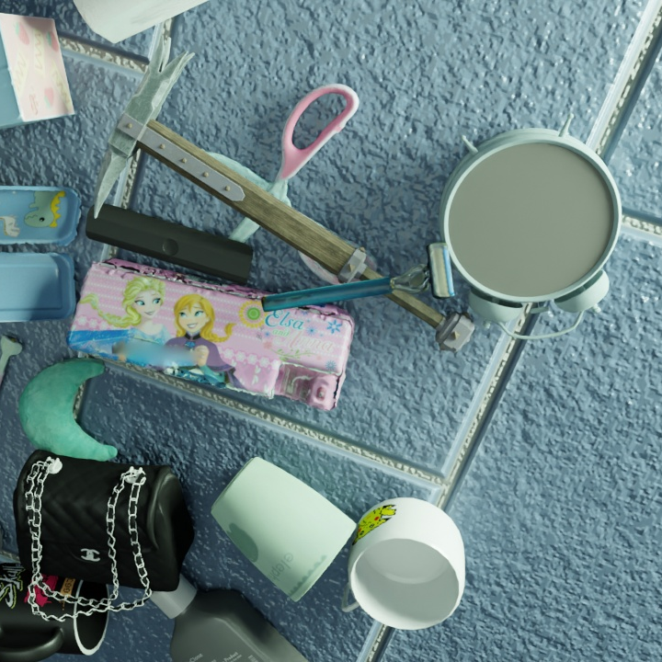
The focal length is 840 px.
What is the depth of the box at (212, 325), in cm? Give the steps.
Opposite edges: (77, 303), (346, 361)
Physical size across the line of sight ≈ 22.4 cm
Apparent size = sqrt((346 - 77)^2 + (361 - 303)^2) = 275 px
Depth = focal length * physical size / apparent size = 840 * 22.4 / 275 = 68.4 cm
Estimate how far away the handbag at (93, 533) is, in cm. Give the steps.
Opposite edges: (17, 533), (193, 533)
Physical size across the line of sight ≈ 15.5 cm
Apparent size = 193 - 17 = 176 px
Depth = focal length * physical size / apparent size = 840 * 15.5 / 176 = 74.0 cm
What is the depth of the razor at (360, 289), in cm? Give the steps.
Opposite edges: (260, 301), (453, 286)
Physical size across the line of sight ≈ 14.3 cm
Apparent size = sqrt((453 - 260)^2 + (301 - 286)^2) = 194 px
Depth = focal length * physical size / apparent size = 840 * 14.3 / 194 = 61.9 cm
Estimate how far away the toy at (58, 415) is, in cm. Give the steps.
Opposite edges: (73, 358), (73, 457)
Physical size across the line of sight ≈ 9.1 cm
Apparent size = 457 - 358 = 99 px
Depth = focal length * physical size / apparent size = 840 * 9.1 / 99 = 77.2 cm
